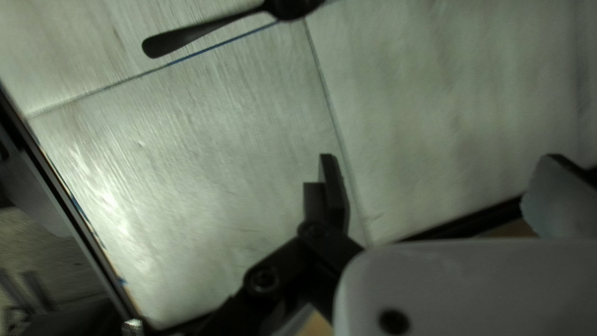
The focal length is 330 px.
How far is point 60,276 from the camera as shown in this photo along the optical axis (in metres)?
1.362

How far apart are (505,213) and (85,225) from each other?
0.512 metres

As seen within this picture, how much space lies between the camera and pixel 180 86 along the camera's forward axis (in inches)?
13.54

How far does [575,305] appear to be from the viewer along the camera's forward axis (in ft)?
0.224

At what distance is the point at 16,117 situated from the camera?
1.091ft

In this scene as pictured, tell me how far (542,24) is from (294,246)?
421 millimetres

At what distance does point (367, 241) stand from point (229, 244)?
17.9cm

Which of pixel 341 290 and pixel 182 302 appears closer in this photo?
pixel 341 290

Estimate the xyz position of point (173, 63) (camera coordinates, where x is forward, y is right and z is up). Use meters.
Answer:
(0.337, -0.122, 0.102)

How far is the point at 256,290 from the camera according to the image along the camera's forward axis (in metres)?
0.094

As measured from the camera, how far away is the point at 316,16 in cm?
33.7

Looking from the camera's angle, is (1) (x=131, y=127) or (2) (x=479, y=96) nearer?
(1) (x=131, y=127)

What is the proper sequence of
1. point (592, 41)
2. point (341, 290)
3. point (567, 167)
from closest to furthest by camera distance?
point (341, 290)
point (567, 167)
point (592, 41)

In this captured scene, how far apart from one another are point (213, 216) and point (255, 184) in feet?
0.209

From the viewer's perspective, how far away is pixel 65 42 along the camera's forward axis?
31.6 cm

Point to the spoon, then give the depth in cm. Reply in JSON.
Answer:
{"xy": [205, 32], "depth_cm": 32.9}

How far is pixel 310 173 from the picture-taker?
39.6cm

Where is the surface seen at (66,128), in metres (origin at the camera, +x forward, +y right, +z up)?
(0.343, -0.233, 0.038)
